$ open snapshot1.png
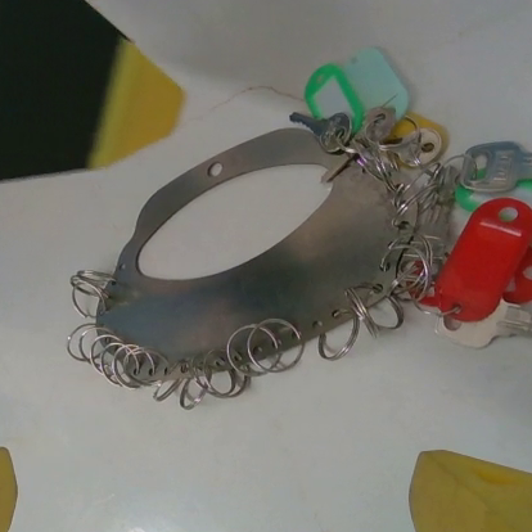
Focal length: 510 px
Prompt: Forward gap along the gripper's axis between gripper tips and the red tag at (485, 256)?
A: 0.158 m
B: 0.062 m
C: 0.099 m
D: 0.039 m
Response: C

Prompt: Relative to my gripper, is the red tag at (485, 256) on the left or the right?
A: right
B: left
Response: A

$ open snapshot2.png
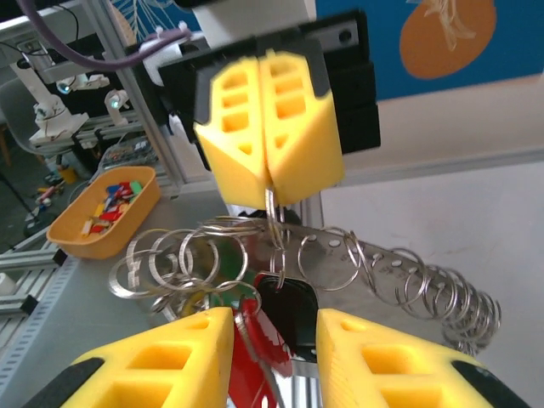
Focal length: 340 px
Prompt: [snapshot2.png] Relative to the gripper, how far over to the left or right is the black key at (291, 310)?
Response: Right: 0.006 m.

